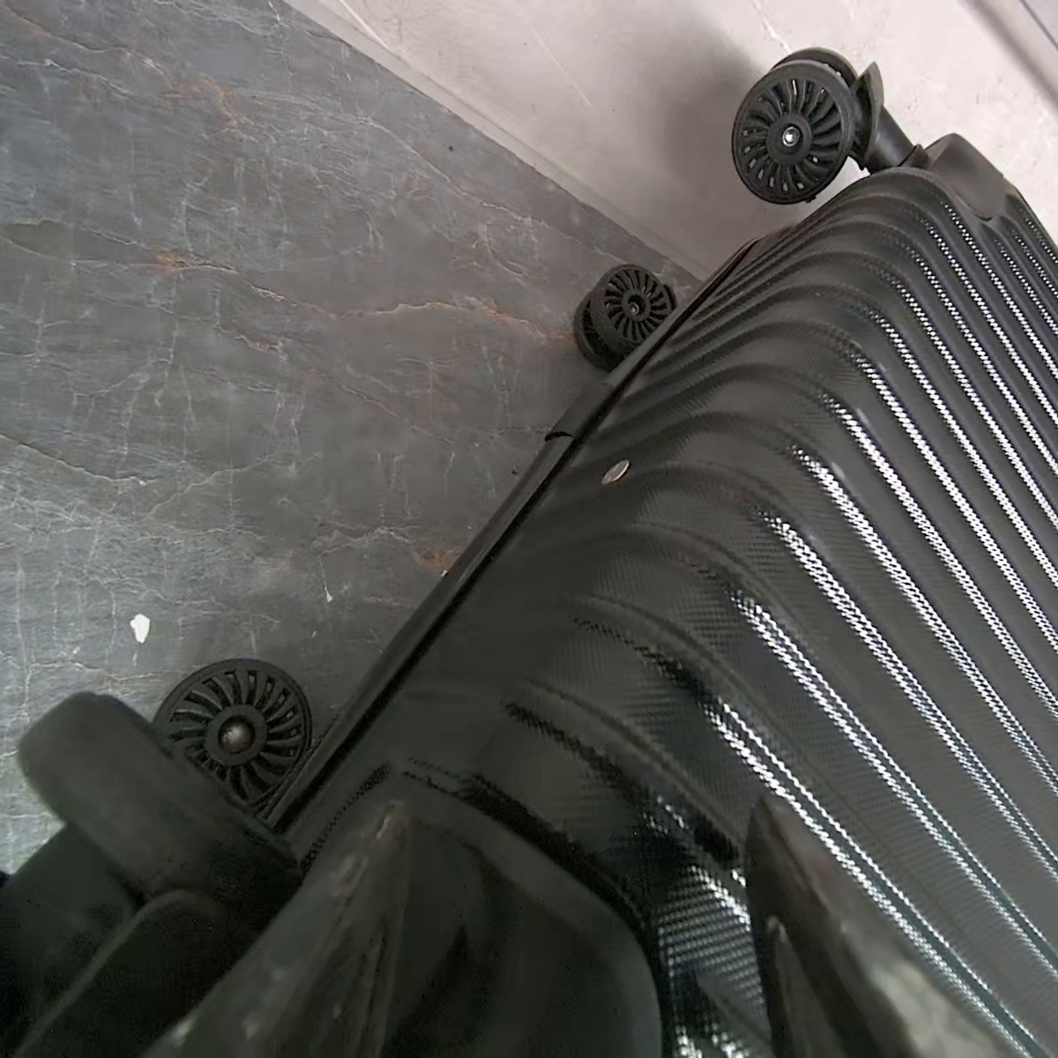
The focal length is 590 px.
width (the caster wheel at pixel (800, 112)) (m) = 0.054
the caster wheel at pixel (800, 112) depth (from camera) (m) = 0.265
